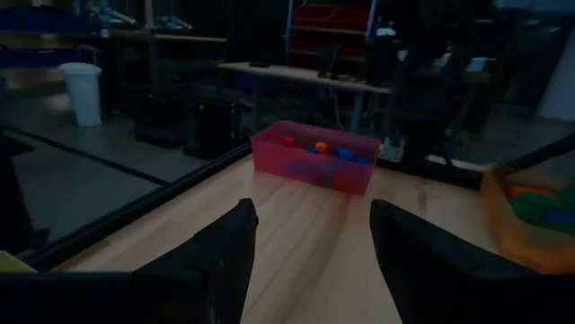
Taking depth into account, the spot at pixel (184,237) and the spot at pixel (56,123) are 12.1 feet apart.
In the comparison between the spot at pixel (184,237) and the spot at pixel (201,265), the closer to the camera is the spot at pixel (201,265).
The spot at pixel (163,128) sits 9.4 feet from the camera.
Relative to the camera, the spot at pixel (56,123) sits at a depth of 10.3 feet.
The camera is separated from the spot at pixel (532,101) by 13.0 feet.
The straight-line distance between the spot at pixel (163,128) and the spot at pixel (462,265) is 10.2 feet.
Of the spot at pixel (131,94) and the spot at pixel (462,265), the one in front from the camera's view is the spot at pixel (462,265).
